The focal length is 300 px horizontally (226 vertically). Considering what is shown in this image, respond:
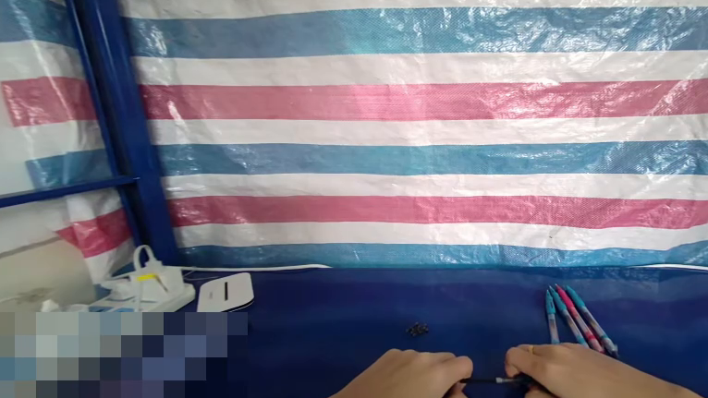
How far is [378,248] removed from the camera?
640mm

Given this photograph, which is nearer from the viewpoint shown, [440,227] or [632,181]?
[632,181]

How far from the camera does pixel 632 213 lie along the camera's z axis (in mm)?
403

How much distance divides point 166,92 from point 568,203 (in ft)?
2.47

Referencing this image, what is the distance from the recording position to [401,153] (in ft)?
1.69

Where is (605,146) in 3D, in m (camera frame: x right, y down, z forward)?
(0.421, -0.111, 0.398)

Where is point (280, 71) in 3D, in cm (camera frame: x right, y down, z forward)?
(-12.1, -28.0, 52.4)

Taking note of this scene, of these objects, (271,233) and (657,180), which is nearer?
(657,180)

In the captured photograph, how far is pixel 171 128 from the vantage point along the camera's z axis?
639mm

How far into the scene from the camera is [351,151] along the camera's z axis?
1.823 ft

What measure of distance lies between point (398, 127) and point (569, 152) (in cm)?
30.5

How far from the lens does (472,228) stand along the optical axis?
0.56 m

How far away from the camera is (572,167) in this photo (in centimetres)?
43.5

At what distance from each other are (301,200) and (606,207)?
56.7 cm

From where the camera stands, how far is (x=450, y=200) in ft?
1.78

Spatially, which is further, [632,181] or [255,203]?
[255,203]

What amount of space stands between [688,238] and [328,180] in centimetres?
68.3

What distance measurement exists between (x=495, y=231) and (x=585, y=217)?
17.0 cm

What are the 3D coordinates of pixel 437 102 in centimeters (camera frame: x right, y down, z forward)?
(12.2, -20.0, 43.5)

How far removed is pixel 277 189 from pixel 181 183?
0.17 meters

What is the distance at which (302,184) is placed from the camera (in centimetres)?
62.3
